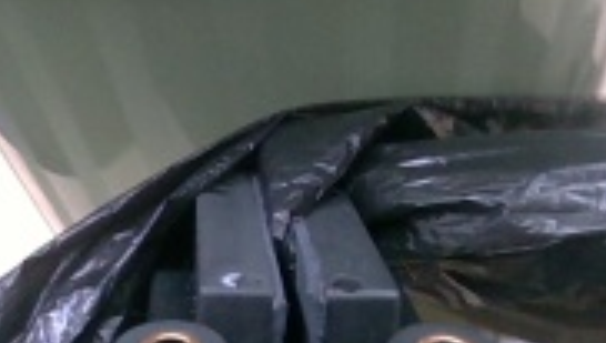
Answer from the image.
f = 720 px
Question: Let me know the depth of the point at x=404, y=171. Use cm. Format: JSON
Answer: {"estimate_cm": 10.6}

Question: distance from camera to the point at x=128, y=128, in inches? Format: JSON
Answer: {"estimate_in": 5.2}

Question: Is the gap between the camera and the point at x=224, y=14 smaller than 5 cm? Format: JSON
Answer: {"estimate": false}

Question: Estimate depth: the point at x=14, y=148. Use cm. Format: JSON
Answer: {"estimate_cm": 14.5}

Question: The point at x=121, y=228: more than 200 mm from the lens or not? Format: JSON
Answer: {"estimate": false}

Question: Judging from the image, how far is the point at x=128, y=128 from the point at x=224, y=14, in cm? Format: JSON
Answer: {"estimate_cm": 3.2}

